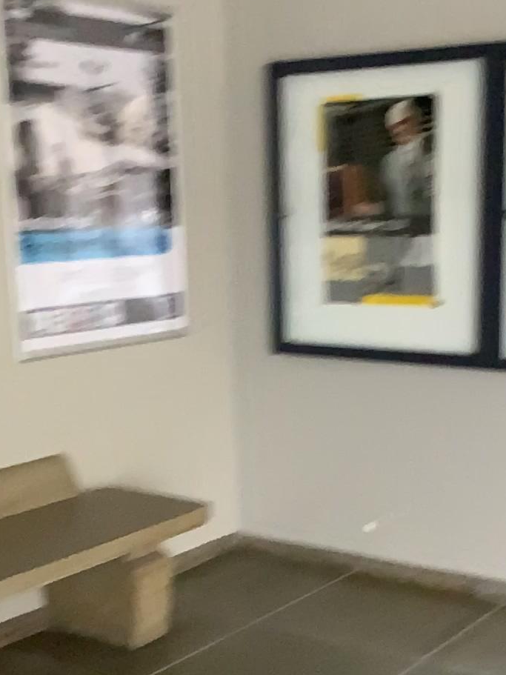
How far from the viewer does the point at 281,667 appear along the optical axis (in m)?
3.74

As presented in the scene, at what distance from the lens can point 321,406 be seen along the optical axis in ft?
15.8

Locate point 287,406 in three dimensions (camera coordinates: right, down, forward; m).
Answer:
(0.14, 0.29, 4.91)

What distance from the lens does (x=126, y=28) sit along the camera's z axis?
4.38 metres

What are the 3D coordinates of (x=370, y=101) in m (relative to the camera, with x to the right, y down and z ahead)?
(0.44, -0.88, 4.49)

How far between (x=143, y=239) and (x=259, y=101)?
0.77 m

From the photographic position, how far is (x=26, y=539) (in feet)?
12.1

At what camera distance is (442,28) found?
14.1 ft

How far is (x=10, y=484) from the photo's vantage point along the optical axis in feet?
13.1

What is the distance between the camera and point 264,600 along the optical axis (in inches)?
172

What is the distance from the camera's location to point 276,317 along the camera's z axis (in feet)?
15.9

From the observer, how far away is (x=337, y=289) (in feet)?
15.4

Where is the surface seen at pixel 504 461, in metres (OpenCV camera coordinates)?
(0.93, 0.46, 4.33)
